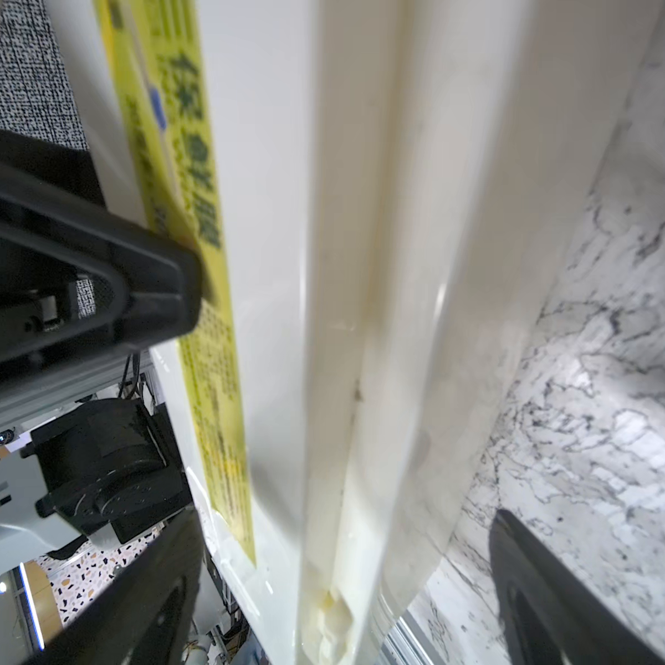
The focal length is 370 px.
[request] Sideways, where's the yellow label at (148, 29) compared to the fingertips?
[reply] 3.1 cm left
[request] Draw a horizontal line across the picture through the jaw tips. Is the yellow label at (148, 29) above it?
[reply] yes
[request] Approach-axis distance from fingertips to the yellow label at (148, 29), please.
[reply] 0.7 cm
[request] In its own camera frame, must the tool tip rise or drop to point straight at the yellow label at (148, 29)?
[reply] up
